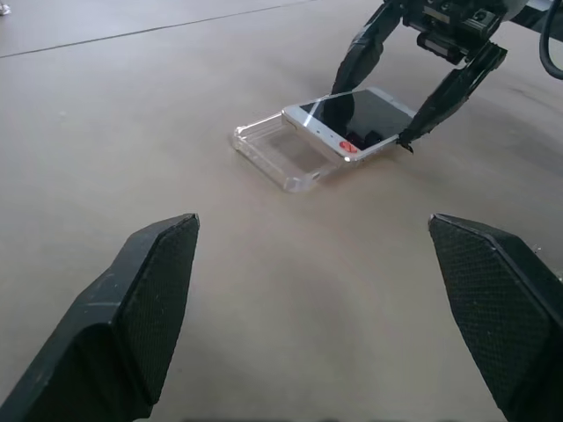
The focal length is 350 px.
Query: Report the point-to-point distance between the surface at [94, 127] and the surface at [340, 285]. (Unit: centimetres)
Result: 16 centimetres
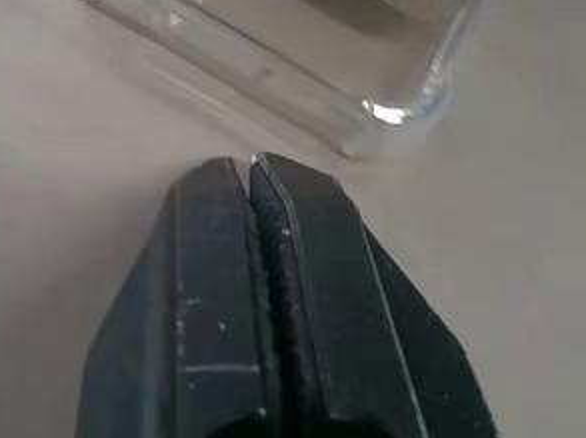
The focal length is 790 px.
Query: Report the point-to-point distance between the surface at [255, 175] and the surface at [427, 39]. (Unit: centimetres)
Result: 4 centimetres
